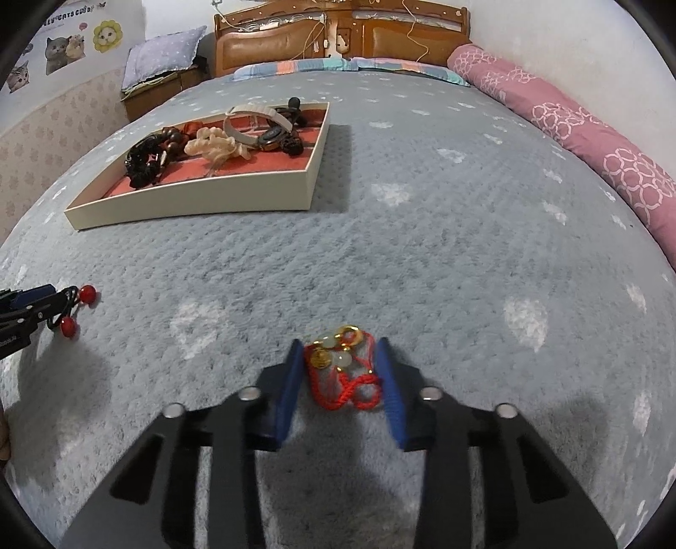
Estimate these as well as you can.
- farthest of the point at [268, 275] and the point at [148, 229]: The point at [148, 229].
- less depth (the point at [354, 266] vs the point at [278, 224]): The point at [354, 266].
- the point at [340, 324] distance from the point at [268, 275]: 2.2 inches.
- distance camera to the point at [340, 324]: 5.2 inches.
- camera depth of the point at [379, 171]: 9.3 inches.
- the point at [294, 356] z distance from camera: 3.9 inches.
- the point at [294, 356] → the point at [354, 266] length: 3.0 inches.
